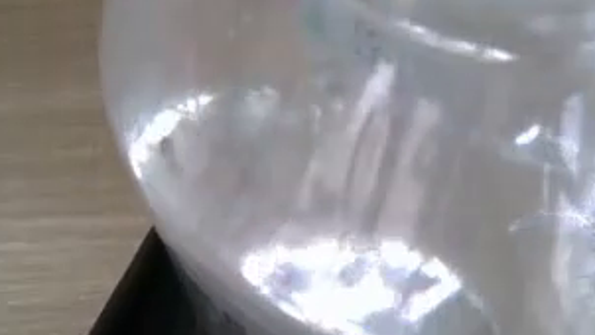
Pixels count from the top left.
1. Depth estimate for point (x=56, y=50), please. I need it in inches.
11.0 inches
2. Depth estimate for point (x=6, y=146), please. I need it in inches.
10.4 inches
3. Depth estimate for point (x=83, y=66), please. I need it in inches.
10.9 inches
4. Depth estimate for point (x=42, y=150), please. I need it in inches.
10.4 inches
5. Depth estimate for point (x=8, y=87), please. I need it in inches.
10.7 inches
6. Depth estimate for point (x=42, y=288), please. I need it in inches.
9.6 inches
